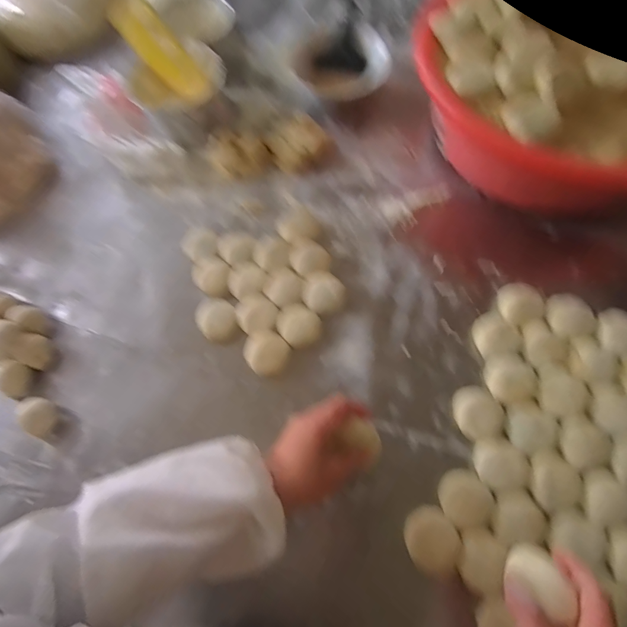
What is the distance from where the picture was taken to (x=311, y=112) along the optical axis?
62.4 cm

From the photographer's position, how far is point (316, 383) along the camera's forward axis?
1.561ft

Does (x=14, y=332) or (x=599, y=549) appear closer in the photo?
(x=599, y=549)

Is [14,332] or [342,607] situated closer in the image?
[14,332]

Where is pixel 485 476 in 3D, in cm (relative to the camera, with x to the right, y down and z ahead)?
(19.4, 18.4, 41.1)

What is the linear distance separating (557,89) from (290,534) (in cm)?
76.6

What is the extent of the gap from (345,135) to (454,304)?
34.1 centimetres

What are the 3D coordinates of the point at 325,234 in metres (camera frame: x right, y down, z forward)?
(0.018, -0.122, 0.559)

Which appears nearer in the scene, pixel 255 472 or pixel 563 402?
pixel 255 472

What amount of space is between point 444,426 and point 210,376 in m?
0.311

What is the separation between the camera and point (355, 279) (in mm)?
528

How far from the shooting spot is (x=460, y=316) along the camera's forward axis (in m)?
0.495

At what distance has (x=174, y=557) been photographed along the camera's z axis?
28.7 centimetres

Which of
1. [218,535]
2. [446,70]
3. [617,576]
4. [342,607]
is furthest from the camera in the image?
[342,607]

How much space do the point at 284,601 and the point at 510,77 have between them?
827 mm

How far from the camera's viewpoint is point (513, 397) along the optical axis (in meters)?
0.441

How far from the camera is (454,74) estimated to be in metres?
0.459

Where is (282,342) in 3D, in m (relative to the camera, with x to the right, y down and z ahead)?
(-0.041, 0.040, 0.495)

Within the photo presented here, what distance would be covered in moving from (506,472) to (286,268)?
37.4 centimetres

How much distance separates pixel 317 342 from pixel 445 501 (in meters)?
0.238

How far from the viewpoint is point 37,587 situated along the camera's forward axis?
246mm

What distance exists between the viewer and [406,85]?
2.133 ft

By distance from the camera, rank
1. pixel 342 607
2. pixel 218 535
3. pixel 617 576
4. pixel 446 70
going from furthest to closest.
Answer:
pixel 342 607
pixel 446 70
pixel 617 576
pixel 218 535
